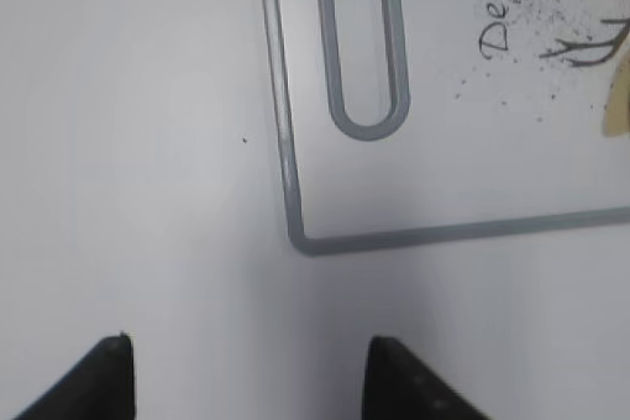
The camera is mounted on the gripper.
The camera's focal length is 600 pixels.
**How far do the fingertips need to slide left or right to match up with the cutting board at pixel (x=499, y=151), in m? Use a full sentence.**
Laterally, the cutting board at pixel (x=499, y=151) lies away from the gripper tips by 0.128 m to the right.

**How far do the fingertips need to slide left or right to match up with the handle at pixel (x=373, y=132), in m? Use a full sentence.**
Laterally, the handle at pixel (x=373, y=132) lies away from the gripper tips by 0.066 m to the right.

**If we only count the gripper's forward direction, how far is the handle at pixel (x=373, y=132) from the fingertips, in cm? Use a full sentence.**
The forward offset of the handle at pixel (x=373, y=132) from the gripper's fingertips along the tool axis is 20.4 cm.

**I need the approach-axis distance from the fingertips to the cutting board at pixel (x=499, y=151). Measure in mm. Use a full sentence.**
Projected onto the approach axis, the distance from the fingertips to the cutting board at pixel (x=499, y=151) comes to 198 mm.

